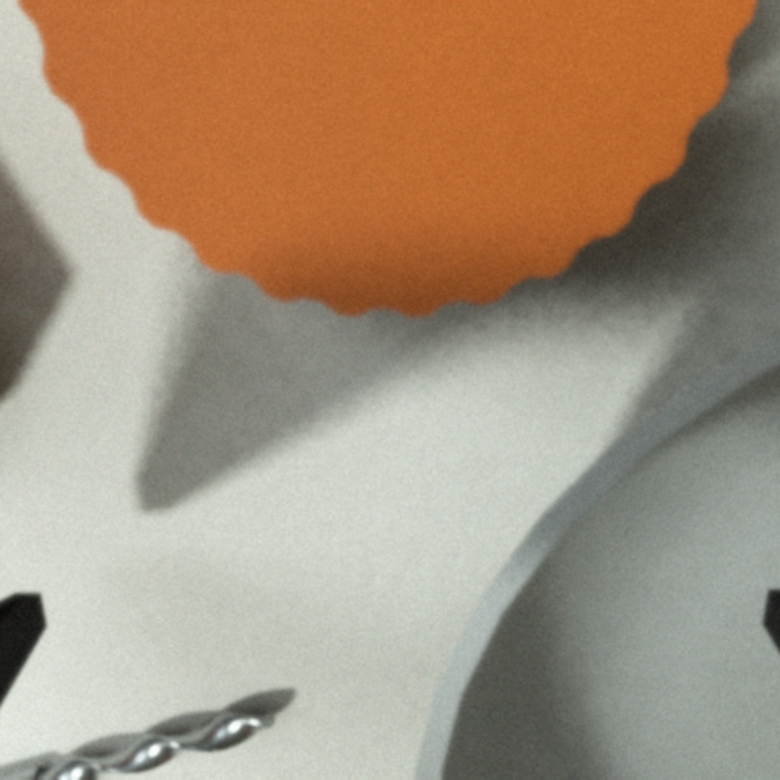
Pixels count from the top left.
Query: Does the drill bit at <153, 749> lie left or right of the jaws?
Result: Left
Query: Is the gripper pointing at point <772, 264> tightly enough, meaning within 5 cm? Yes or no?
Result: No
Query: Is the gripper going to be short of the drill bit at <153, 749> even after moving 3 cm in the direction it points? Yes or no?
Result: No
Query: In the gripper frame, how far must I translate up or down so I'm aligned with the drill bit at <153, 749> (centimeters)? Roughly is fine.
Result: 4 cm down
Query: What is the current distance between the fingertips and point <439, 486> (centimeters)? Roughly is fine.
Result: ~2 cm
